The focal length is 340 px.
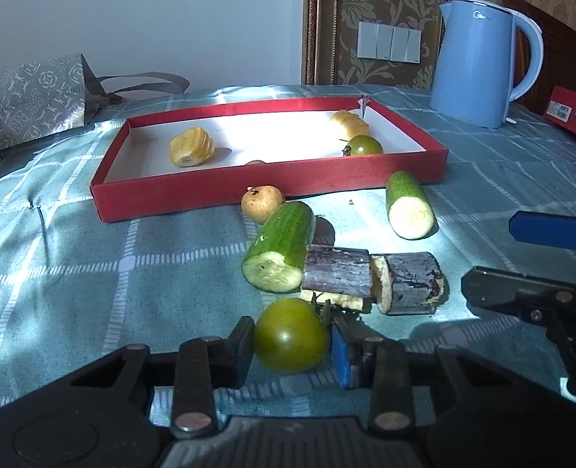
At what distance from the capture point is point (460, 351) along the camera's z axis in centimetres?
8.9

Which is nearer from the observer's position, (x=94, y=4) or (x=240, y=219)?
(x=240, y=219)

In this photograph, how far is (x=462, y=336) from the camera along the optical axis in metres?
0.163

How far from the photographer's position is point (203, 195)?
25.0cm

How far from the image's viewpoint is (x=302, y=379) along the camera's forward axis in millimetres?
145

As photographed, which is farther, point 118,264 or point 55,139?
point 55,139

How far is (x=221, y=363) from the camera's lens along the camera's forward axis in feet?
0.313

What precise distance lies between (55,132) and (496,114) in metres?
0.725

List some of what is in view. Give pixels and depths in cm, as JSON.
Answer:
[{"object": "blue kettle", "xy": [477, 62], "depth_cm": 45.9}, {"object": "green tomato", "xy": [364, 145], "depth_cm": 29.8}]

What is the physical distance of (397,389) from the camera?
71 mm

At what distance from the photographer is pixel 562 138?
54.2 centimetres

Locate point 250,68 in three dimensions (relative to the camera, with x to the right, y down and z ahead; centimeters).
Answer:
(-8.9, -38.7, 72.5)

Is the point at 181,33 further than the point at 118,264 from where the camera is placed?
Yes

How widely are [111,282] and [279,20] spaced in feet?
2.348

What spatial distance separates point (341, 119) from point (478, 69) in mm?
317

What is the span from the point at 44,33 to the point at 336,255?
2.738 feet

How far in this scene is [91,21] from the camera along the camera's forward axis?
55.4cm

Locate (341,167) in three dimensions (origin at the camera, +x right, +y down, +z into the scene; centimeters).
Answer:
(4.2, -5.3, 26.4)
